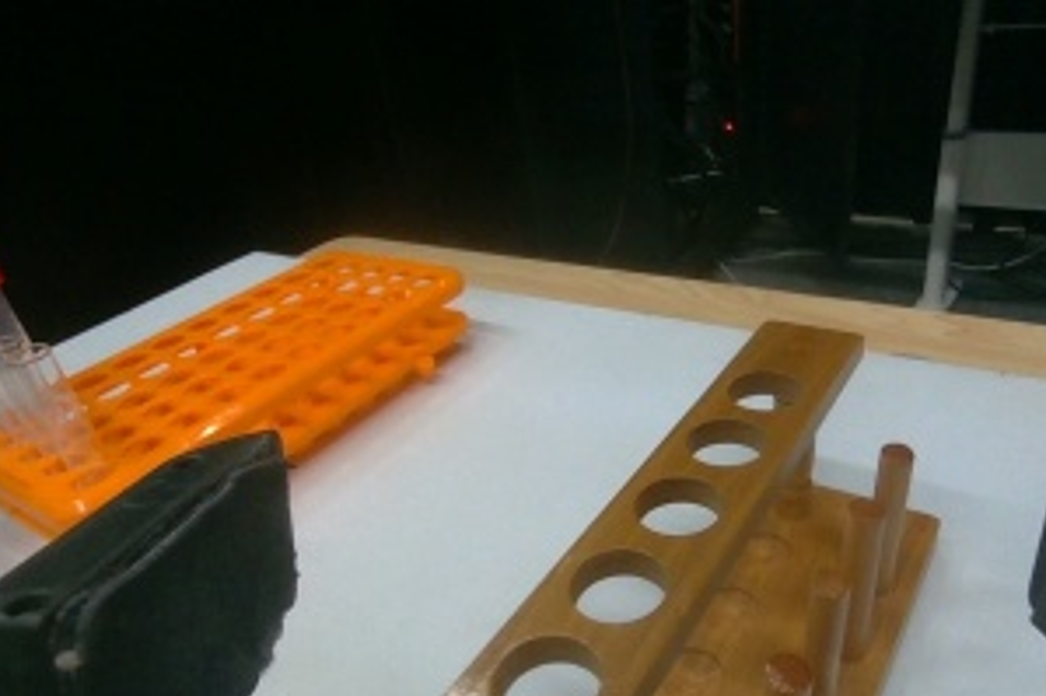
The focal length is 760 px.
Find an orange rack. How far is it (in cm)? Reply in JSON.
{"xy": [299, 354], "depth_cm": 38.7}
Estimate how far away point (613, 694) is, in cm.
15.0
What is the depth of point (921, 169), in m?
1.949
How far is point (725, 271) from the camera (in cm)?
201.1
